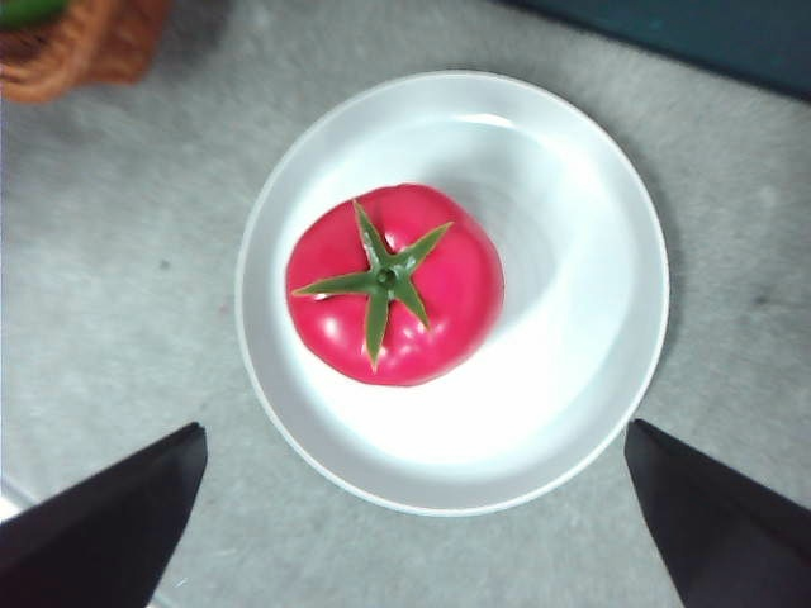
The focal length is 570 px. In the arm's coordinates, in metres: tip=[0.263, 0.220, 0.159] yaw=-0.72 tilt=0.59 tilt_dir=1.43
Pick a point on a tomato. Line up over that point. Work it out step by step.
Tomato: at (395, 278)
Going straight down, the gripper lands at: (516, 404)
Offset right in the image ≈ -0.029 m
Offset up in the image ≈ 0.045 m
Image right, in the arm's axes = (cos(yaw), sin(yaw)) = (cos(-0.72), sin(-0.72)) = (0.752, -0.659)
Image up, in the arm's axes = (-sin(yaw), cos(yaw)) = (0.659, 0.752)
Move = offset right · image right + offset up · image up = -0.029 · (0.752, -0.659) + 0.045 · (0.659, 0.752) = (0.008, 0.053) m
New position = tip + move = (0.263, 0.220) + (0.008, 0.053) = (0.271, 0.273) m
Distance to move = √(0.008² + 0.053²) = 0.054 m
Lined up to begin with (within 0.02 m)? 0.054 ≥ 0.02, so no
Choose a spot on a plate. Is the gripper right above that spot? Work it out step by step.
Plate: at (479, 440)
Going straight down, the gripper lands at: (516, 404)
Offset right in the image ≈ -0.016 m
Offset up in the image ≈ -0.015 m
Image right, in the arm's axes = (cos(yaw), sin(yaw)) = (cos(-0.72), sin(-0.72)) = (0.752, -0.659)
Image up, in the arm's axes = (-sin(yaw), cos(yaw)) = (0.659, 0.752)
Move = offset right · image right + offset up · image up = -0.016 · (0.752, -0.659) + (-0.015) · (0.659, 0.752) = (-0.022, -0.001) m
New position = tip + move = (0.263, 0.220) + (-0.022, -0.001) = (0.241, 0.219) m
Distance to move = √((-0.022)² + (-0.001)²) = 0.022 m
Lined up (within 0.02 m)? 0.022 ≥ 0.02, so no
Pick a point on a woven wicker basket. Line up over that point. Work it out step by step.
Woven wicker basket: at (103, 41)
Going straight down, the gripper lands at: (516, 404)
Offset right in the image ≈ -0.175 m
Offset up in the image ≈ 0.159 m
Image right, in the arm's axes = (cos(yaw), sin(yaw)) = (cos(-0.72), sin(-0.72)) = (0.752, -0.659)
Image up, in the arm's axes = (-sin(yaw), cos(yaw)) = (0.659, 0.752)
Move = offset right · image right + offset up · image up = -0.175 · (0.752, -0.659) + 0.159 · (0.659, 0.752) = (-0.027, 0.235) m
New position = tip + move = (0.263, 0.220) + (-0.027, 0.235) = (0.236, 0.455) m
Distance to move = √((-0.027)² + 0.235²) = 0.237 m
Lined up to begin with (within 0.02 m)? 0.237 ≥ 0.02, so no
